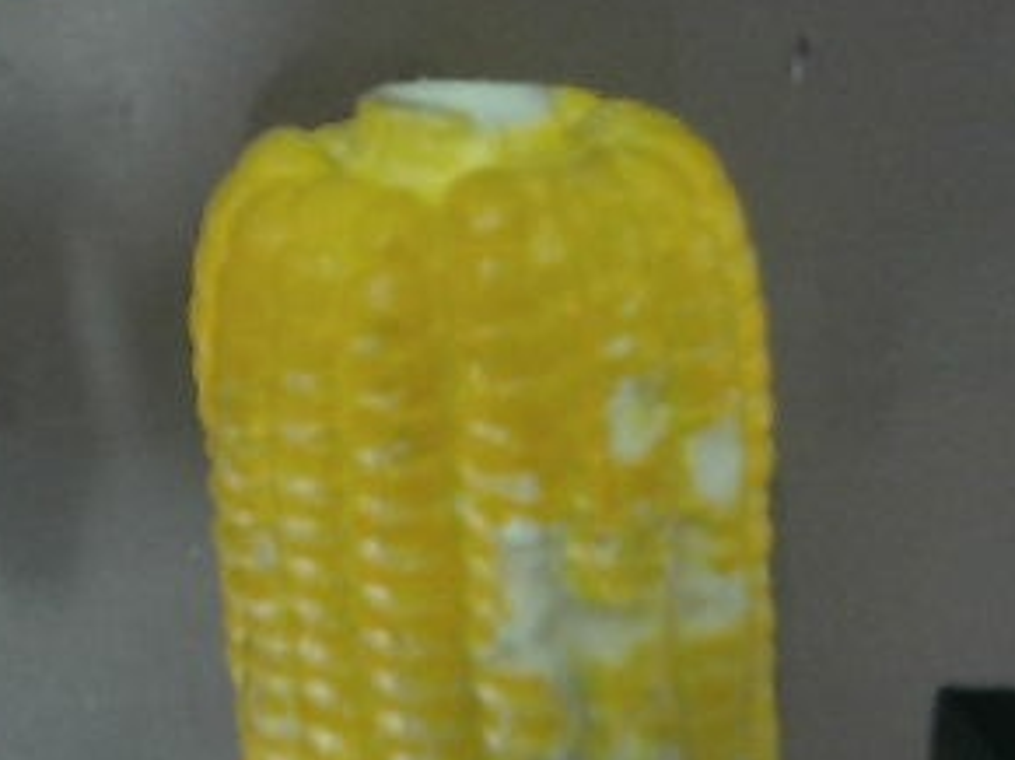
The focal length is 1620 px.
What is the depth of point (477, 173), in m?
0.138
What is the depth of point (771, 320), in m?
0.180
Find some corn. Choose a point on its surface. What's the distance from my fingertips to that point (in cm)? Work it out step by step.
Where the fingertips would meet: at (422, 739), depth ≈ 16.0 cm
Corn: at (484, 362), depth ≈ 13.2 cm
Ahead = object depth - fingertip depth = 13.2 - 16.0 = -2.8 cm
Right of the fingertips ≈ 0.3 cm
Down from the fingertips ≈ -4.1 cm
Distance = √(ahead² + right² + down²) = √((-2.8)² + 0.3² + (-4.1)²) = 5.0 cm
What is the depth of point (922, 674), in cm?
19.3
